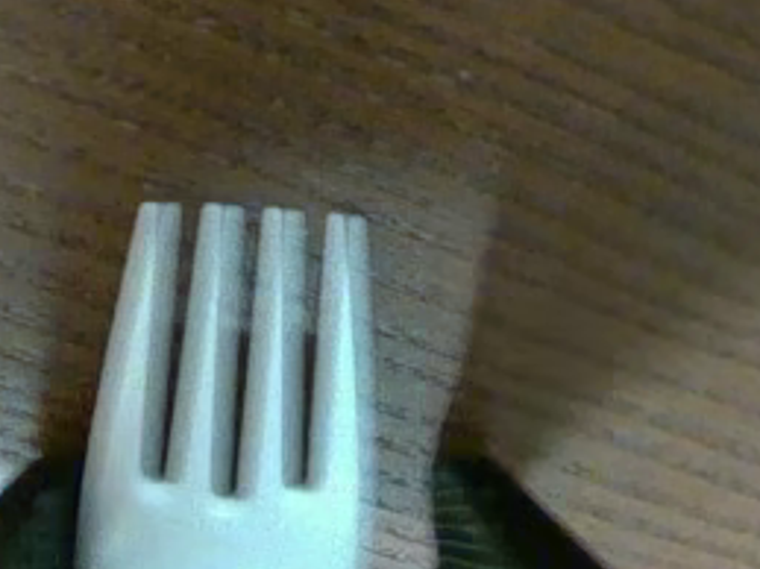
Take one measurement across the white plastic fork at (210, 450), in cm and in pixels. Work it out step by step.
Actual size ≈ 2.4 cm
Opposite edges: (90, 444), (371, 460)
Size in pixels = √((371 - 90)² + (460 - 444)²) = 281 px
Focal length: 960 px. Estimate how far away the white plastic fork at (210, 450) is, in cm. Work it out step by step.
Depth = focal length × actual size / size in pixels = 960 × 2.4 / 281 = 8.2 cm
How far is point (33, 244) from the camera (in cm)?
8.2
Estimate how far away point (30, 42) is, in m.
0.074
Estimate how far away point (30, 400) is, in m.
0.090
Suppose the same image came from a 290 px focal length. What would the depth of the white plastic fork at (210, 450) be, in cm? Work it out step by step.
Depth = focal length × actual size / size in pixels = 290 × 2.4 / 281 = 2.5 cm
